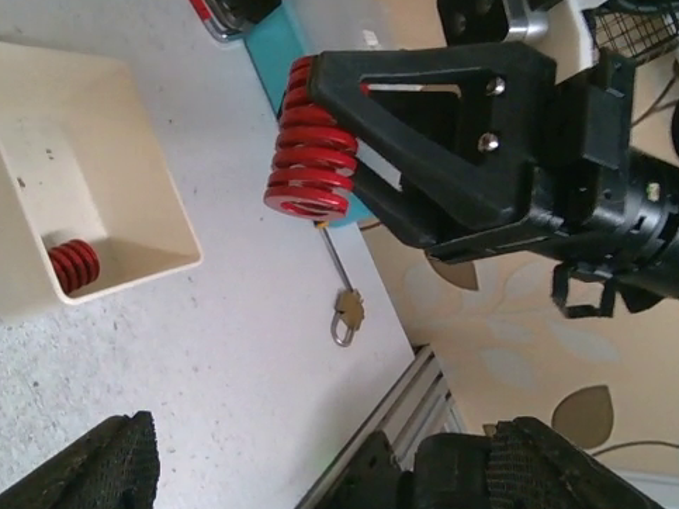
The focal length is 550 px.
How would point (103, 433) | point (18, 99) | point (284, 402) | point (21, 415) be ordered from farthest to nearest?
point (284, 402)
point (18, 99)
point (21, 415)
point (103, 433)

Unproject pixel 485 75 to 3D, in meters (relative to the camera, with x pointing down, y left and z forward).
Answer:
(-0.062, -0.051, 0.191)

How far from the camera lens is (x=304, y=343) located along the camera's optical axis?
534mm

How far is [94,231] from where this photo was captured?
377 mm

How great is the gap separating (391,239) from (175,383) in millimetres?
430

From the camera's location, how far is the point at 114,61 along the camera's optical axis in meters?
0.344

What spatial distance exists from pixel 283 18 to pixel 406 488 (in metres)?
0.483

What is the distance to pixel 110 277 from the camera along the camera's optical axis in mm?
369

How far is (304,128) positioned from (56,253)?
0.218 metres

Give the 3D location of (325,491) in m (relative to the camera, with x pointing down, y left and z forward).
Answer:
(0.206, 0.012, 0.475)

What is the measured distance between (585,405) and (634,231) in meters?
0.558

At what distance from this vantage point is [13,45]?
0.284 meters

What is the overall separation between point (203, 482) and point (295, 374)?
146 mm

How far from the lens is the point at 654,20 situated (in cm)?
51.6

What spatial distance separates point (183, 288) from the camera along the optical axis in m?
0.428

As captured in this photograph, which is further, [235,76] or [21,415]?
[235,76]

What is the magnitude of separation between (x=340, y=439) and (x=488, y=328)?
29.3 centimetres

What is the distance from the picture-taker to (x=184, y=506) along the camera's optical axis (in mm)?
362

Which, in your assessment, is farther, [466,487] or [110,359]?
[466,487]

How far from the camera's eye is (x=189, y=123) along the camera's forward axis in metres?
0.502

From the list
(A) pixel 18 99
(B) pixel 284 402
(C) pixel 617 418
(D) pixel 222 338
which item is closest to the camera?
(A) pixel 18 99

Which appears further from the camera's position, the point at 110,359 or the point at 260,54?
the point at 260,54

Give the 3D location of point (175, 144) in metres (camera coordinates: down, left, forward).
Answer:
(-0.096, 0.144, 0.476)
